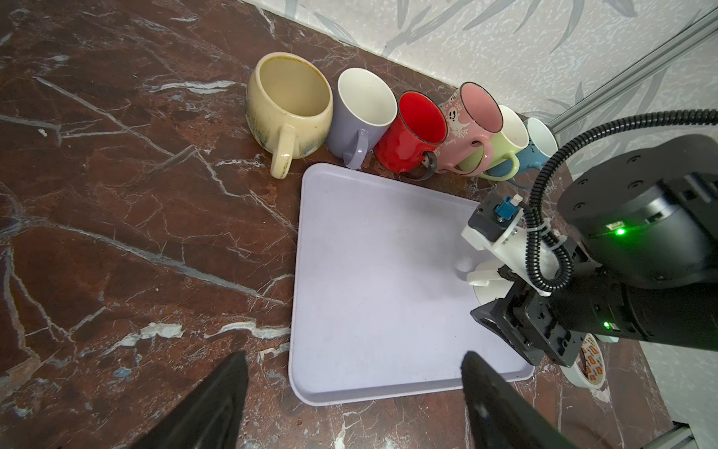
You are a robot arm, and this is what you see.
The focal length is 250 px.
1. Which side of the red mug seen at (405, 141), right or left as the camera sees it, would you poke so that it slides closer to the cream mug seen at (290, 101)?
Right.
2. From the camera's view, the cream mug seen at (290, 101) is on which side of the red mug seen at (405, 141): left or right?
Left.
